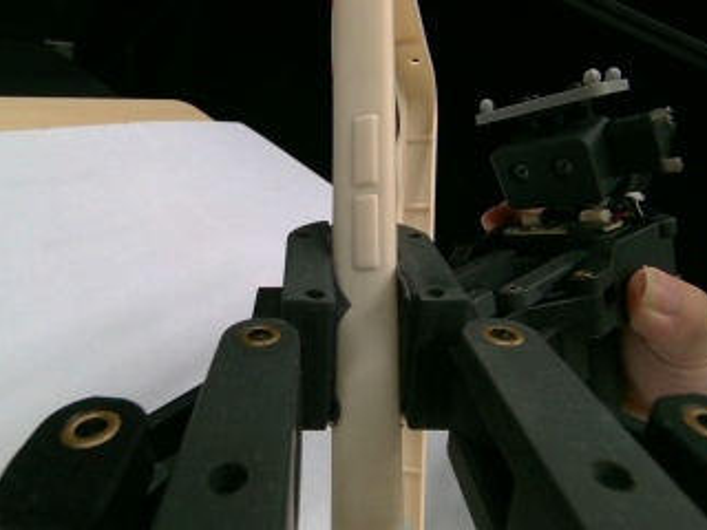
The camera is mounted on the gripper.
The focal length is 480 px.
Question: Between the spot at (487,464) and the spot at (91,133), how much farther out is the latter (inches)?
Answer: About 14.0 in

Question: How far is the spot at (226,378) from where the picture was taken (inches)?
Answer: About 2.5 in

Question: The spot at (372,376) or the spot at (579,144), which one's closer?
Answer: The spot at (372,376)

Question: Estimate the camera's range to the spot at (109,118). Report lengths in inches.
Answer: About 20.1 in

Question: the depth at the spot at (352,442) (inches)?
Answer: About 3.5 in

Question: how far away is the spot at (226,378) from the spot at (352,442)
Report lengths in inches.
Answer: About 1.4 in

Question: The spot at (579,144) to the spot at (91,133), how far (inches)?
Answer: About 16.0 in

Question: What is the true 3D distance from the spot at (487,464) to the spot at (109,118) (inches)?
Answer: About 22.0 in

